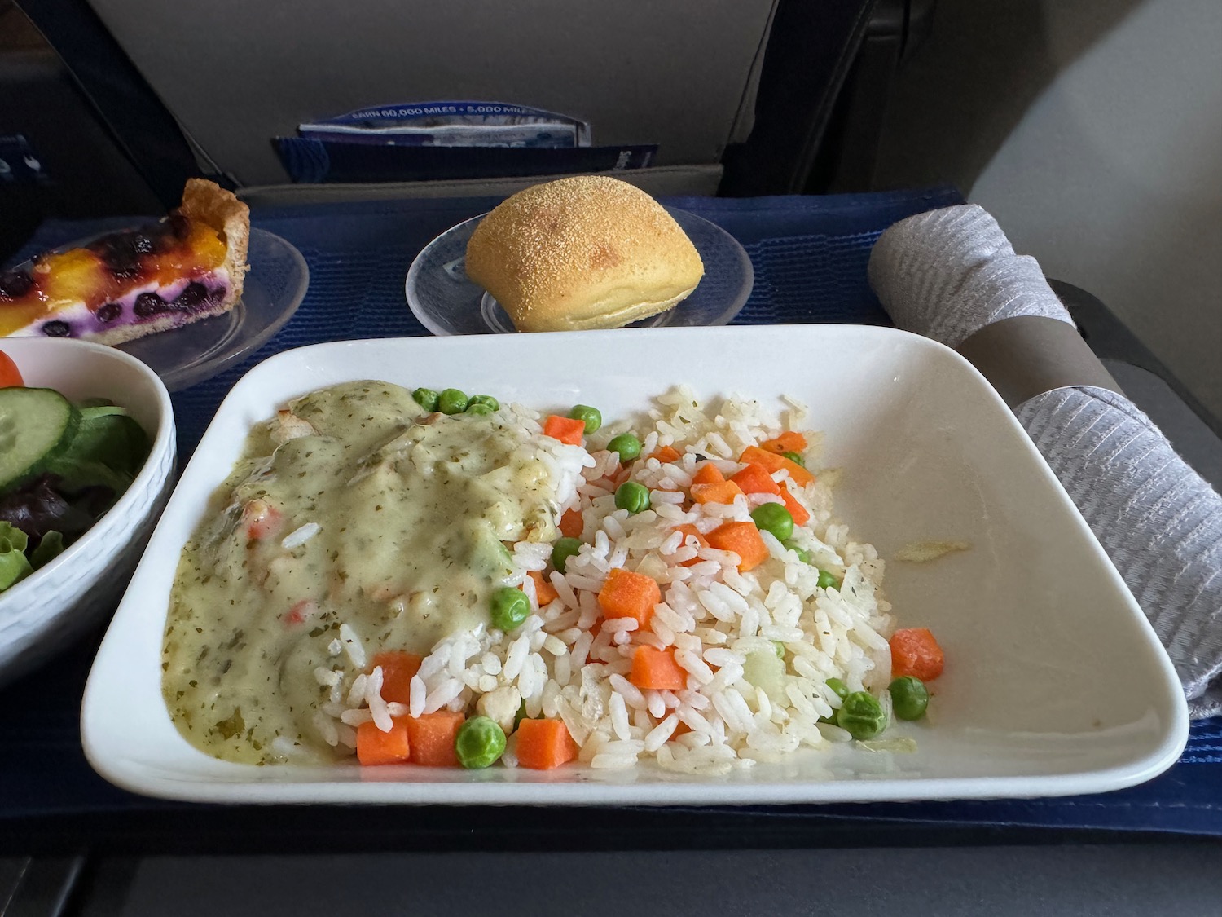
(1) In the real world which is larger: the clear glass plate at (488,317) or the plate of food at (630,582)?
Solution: The plate of food
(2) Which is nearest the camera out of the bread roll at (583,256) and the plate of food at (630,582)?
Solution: The plate of food
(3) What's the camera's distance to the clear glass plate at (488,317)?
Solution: About 35.4 centimeters
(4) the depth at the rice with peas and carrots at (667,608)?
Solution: About 24.6 centimeters
